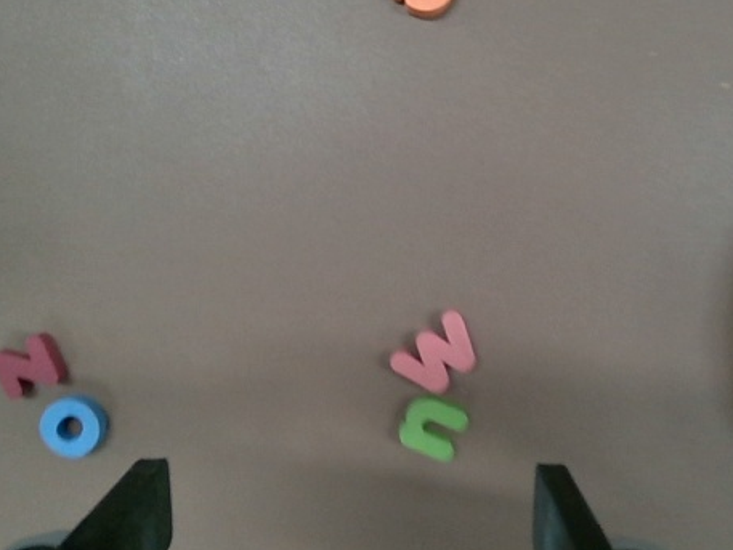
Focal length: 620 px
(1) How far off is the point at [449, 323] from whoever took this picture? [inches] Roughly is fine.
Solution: Around 10 inches
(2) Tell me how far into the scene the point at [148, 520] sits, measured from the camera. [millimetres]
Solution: Around 141 millimetres
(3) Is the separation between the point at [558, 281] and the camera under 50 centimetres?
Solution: Yes
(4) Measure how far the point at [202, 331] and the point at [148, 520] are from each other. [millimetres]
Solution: Around 132 millimetres
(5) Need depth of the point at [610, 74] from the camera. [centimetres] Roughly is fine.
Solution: Around 25 centimetres
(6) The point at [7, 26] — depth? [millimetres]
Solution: Around 258 millimetres
